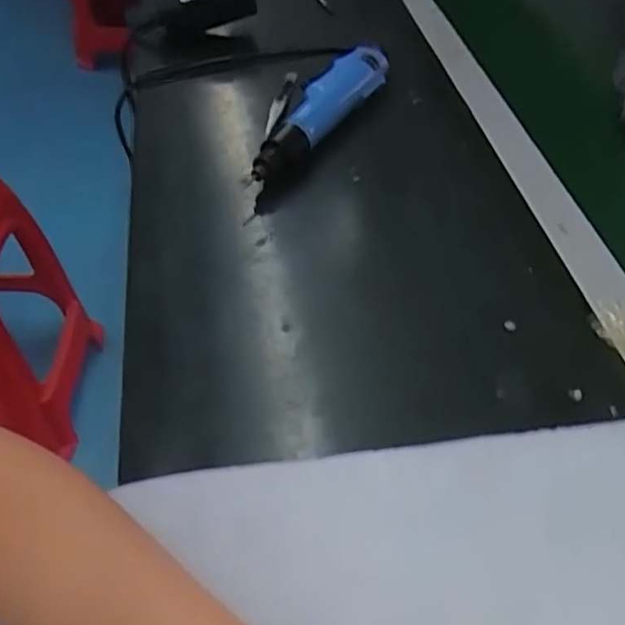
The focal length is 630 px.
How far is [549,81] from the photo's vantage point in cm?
127.1

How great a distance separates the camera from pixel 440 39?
77.5 centimetres

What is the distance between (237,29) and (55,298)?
792mm

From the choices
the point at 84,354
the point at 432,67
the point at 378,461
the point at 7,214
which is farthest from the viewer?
the point at 84,354

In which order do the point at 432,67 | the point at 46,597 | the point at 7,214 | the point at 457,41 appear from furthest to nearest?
the point at 7,214
the point at 457,41
the point at 432,67
the point at 46,597

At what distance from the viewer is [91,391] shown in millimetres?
1373

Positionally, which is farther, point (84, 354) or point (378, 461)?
point (84, 354)

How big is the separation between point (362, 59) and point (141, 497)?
1.424ft

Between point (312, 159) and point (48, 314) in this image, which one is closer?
point (312, 159)

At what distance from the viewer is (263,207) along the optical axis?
1.695ft

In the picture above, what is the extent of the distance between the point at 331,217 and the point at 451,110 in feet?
0.534

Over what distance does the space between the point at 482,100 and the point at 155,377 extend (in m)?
0.578

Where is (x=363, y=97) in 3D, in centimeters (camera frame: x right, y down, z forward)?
(4.7, -19.9, 58.9)

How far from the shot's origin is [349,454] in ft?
1.065

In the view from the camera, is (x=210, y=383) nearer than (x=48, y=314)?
Yes

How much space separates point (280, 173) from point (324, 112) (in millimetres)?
82

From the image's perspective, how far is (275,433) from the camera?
349mm

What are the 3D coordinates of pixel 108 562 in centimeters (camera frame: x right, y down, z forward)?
(-8.1, 10.0, 25.3)

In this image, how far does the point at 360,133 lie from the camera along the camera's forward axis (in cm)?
56.7

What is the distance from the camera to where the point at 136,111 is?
2.099 feet

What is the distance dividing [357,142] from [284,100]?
3.30 inches

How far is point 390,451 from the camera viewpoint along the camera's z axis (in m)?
0.328

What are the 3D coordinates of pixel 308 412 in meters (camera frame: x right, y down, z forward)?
(-0.002, 0.057, 0.363)
